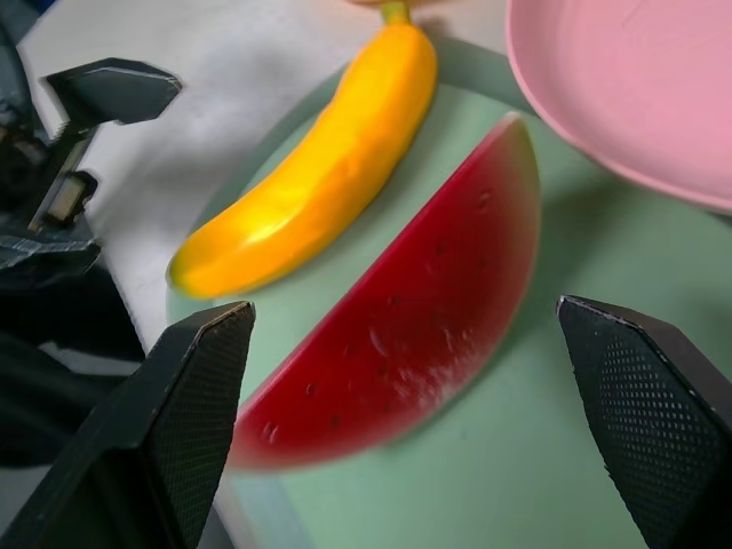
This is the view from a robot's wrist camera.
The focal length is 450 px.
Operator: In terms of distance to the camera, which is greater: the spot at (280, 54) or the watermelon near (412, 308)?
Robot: spot at (280, 54)
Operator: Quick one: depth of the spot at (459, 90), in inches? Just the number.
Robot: 7.7
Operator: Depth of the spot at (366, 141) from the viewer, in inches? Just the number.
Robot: 7.3
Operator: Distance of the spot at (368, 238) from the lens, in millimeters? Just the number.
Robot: 196
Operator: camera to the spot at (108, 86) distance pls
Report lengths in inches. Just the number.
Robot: 7.6
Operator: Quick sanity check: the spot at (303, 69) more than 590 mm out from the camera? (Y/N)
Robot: N
